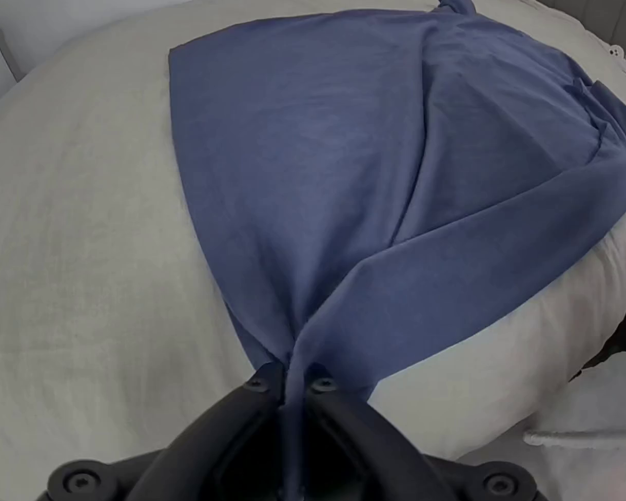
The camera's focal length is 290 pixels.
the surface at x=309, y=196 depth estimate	0.16 m
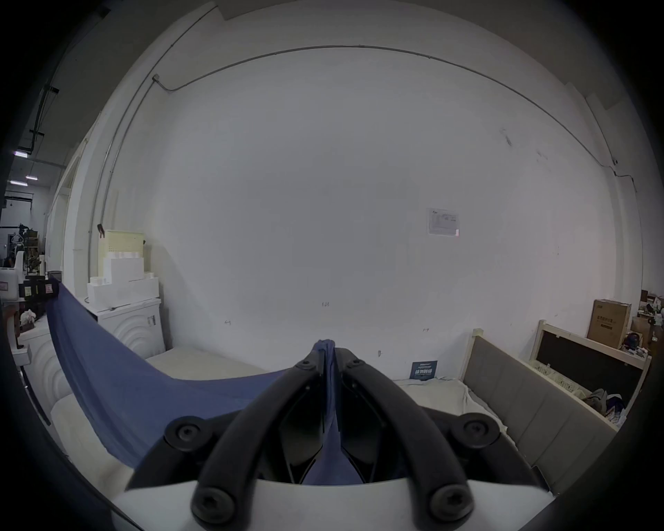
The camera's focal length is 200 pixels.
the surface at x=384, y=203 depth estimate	1.07 m
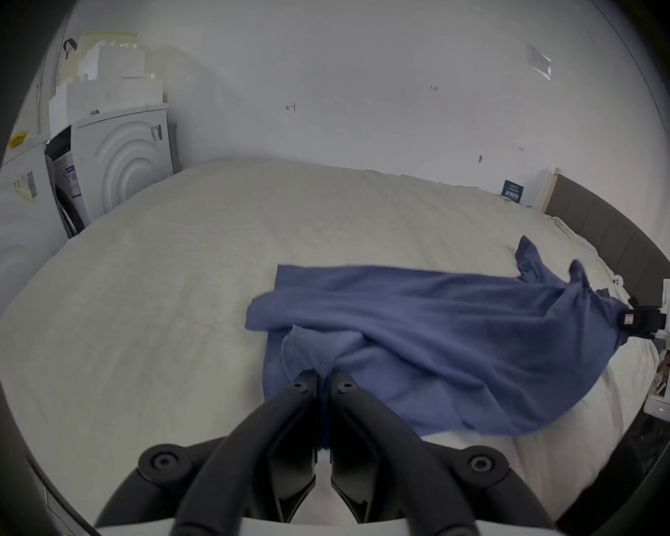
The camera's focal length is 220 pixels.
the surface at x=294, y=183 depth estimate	0.61 m
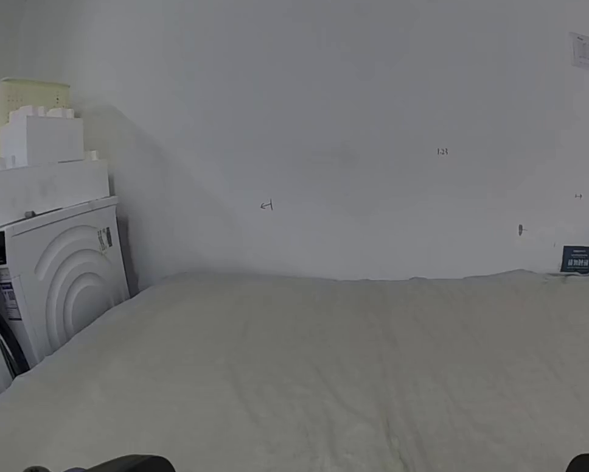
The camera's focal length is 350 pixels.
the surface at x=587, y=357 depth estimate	0.53 m
